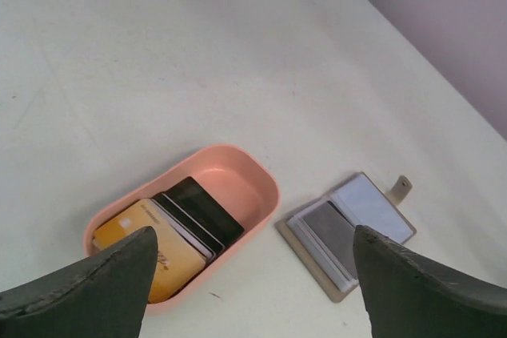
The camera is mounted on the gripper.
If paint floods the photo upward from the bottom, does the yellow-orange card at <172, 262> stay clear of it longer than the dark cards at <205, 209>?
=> no
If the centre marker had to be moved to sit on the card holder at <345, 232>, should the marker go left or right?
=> right
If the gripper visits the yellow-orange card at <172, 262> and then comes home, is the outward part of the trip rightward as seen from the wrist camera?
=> no
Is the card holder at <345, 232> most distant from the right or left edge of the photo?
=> left
